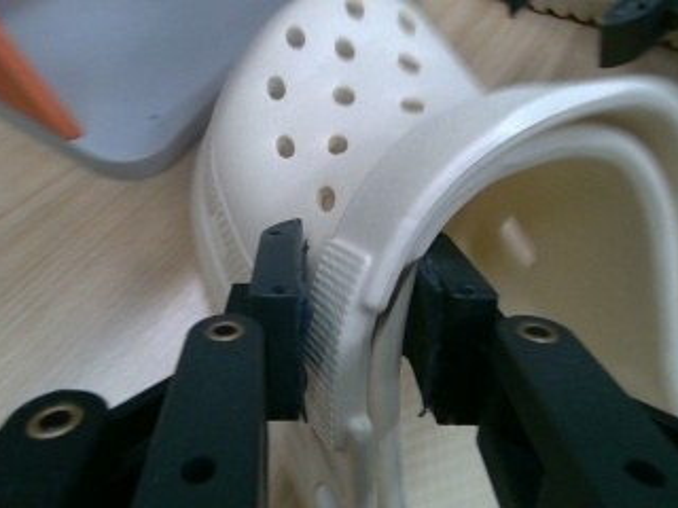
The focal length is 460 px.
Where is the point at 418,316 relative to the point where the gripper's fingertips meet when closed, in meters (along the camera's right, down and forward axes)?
(0.013, 0.010, -0.025)

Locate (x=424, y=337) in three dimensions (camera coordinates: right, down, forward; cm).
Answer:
(1.5, 1.5, 8.3)

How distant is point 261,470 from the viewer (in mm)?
50

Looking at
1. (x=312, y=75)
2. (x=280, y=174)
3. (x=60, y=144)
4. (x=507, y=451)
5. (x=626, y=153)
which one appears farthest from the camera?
(x=60, y=144)

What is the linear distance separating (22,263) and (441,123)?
0.499ft

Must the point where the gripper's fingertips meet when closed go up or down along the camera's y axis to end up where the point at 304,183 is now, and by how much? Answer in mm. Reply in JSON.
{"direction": "up", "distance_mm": 21}

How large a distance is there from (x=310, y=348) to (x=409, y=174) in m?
0.039

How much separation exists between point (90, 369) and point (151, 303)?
0.097ft

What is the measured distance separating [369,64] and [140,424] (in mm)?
126

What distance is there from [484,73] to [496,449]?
0.251 meters

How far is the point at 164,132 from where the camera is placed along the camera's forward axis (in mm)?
187

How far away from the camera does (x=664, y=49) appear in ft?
1.090

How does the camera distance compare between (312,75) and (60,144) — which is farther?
(60,144)

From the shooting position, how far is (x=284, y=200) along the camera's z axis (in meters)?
0.120

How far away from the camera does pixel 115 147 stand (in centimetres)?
17.7

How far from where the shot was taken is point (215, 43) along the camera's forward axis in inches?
8.79

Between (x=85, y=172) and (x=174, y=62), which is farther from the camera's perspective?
(x=174, y=62)

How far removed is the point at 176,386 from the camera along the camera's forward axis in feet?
0.196

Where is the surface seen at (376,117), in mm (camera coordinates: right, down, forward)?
(10, -40, 135)

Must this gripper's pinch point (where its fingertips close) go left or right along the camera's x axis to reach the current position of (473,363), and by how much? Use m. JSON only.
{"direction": "right", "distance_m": 0.021}

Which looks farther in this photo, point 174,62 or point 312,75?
point 174,62

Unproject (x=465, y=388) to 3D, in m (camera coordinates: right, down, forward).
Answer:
(0.022, 0.023, 0.082)

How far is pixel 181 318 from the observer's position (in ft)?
0.533

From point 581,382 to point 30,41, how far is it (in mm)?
246

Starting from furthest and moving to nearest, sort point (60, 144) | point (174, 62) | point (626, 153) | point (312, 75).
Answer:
point (174, 62)
point (60, 144)
point (312, 75)
point (626, 153)

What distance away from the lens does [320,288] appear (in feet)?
0.302

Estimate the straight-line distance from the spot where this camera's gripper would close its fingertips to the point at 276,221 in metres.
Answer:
0.021
